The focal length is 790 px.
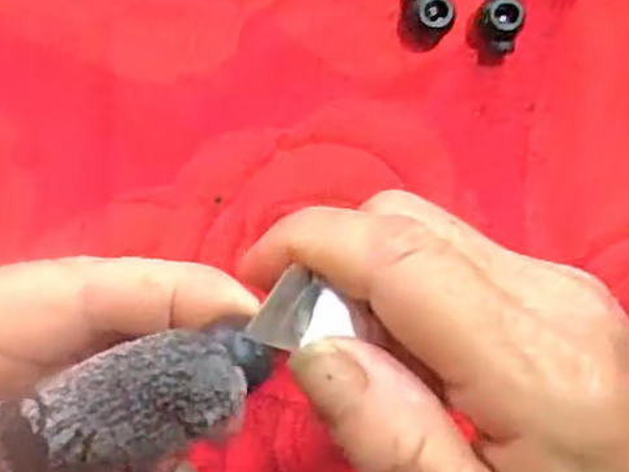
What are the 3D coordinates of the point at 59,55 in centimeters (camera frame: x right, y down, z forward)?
(-8.5, -6.0, 25.5)

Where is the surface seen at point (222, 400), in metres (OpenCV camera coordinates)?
(-0.017, 0.030, 0.142)

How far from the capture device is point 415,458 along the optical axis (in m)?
0.148

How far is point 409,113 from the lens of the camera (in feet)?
0.898

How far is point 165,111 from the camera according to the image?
0.261m

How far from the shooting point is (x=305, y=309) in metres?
0.162

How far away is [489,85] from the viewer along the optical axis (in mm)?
279

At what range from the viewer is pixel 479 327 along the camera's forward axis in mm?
149

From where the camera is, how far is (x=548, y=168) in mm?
277

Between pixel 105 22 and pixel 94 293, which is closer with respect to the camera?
pixel 94 293

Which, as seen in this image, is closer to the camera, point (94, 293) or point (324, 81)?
point (94, 293)

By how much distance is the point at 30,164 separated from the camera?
0.255 m

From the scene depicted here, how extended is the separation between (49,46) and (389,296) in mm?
160

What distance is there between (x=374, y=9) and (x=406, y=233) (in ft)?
0.449

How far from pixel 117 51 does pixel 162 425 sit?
5.99 inches

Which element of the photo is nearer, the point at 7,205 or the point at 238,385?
the point at 238,385

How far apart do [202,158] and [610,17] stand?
0.147m

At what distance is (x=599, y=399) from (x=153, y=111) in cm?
17.1

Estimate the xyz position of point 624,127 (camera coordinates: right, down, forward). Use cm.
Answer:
(10.4, -3.7, 27.7)

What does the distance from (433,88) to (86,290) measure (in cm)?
15.8

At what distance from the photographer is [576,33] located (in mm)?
279
